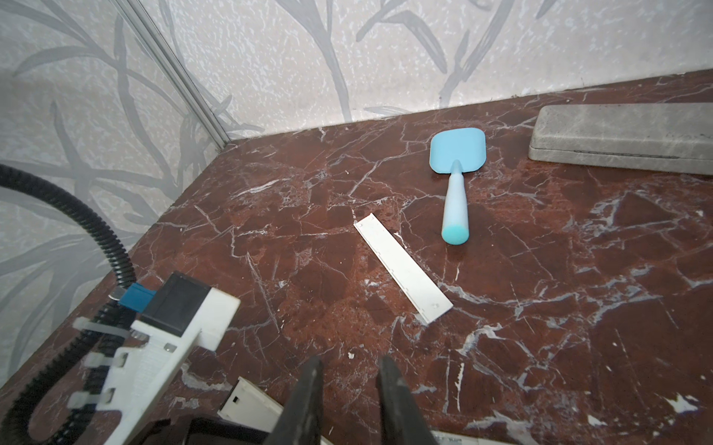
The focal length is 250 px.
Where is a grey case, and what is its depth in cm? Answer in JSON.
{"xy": [625, 138], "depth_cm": 25.3}
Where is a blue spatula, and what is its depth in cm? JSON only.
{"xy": [455, 173], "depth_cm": 32.1}
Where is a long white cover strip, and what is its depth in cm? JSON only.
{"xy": [403, 268], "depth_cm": 27.2}
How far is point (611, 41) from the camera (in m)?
0.363
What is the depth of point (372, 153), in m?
0.431
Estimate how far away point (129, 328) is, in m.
0.149
